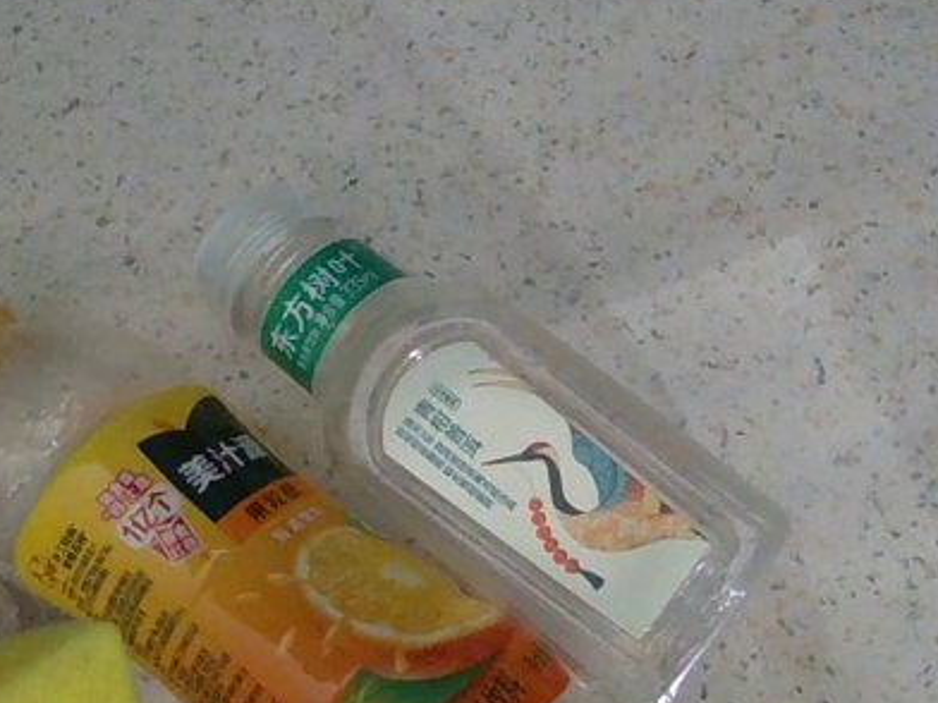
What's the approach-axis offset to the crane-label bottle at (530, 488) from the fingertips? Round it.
10 cm.
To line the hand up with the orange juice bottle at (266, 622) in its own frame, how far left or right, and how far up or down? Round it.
The gripper should go 7 cm to the left and 8 cm down.
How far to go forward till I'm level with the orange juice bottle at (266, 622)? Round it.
Something like 8 cm.
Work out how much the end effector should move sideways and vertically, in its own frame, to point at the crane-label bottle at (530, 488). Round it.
In the end effector's frame, pointing the fingers straight at the crane-label bottle at (530, 488) calls for a shift of 1 cm to the left and 5 cm down.
